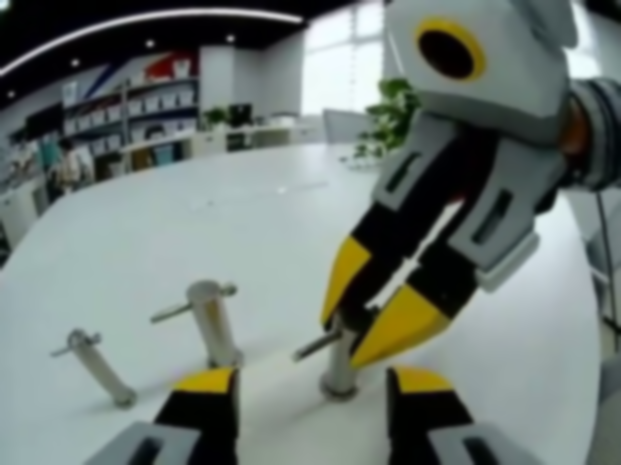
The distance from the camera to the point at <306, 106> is 4.07 m.
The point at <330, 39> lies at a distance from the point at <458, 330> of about 4.37 m.
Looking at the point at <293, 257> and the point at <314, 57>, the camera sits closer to the point at <293, 257>.
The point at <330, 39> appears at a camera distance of 3.22 m.
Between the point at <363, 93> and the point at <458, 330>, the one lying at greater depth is the point at <363, 93>.
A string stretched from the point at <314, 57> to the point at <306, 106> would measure 0.91 m.
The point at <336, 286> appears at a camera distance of 0.12 m.
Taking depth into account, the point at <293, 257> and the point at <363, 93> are 3.41 m apart.
